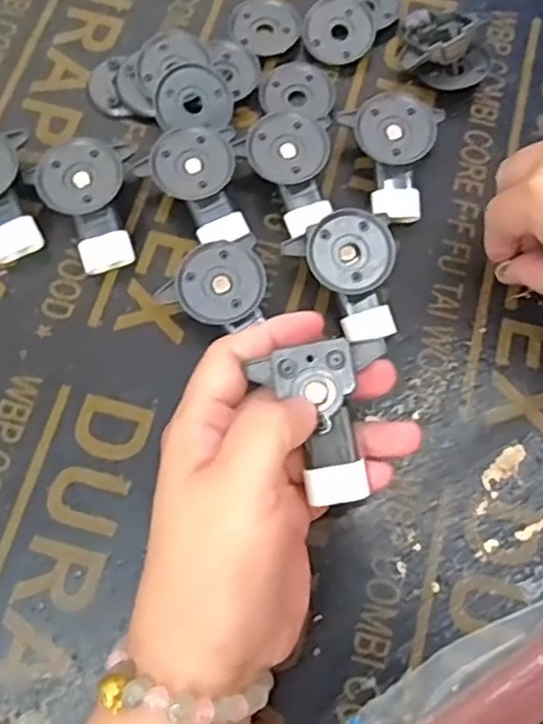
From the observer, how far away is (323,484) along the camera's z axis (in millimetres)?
285

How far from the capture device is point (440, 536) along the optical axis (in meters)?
0.329

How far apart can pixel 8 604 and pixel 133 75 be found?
286 mm

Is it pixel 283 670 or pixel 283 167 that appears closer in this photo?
pixel 283 670

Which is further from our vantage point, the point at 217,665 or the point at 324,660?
the point at 324,660

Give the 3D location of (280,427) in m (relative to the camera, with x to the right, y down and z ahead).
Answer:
(0.003, 0.023, 0.248)

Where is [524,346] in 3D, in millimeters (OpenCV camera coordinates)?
(133, -8, 353)

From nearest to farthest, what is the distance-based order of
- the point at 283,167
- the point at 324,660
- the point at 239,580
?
1. the point at 239,580
2. the point at 324,660
3. the point at 283,167

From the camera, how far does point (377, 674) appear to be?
31.3 centimetres

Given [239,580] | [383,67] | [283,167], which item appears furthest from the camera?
[383,67]

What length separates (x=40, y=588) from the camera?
0.331 m

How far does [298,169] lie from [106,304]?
4.88 inches

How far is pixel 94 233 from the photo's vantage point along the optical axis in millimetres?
370

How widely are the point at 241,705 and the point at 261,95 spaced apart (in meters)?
0.314

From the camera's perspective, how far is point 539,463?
0.336 meters

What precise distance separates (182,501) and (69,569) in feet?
0.389

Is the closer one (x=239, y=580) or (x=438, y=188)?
(x=239, y=580)

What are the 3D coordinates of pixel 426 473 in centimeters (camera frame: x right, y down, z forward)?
(7.7, 5.5, 33.7)

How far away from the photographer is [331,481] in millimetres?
285

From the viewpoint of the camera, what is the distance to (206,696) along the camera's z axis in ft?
0.761

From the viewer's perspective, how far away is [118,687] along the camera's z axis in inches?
9.17

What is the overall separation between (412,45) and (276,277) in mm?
162

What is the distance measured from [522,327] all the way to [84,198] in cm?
23.8
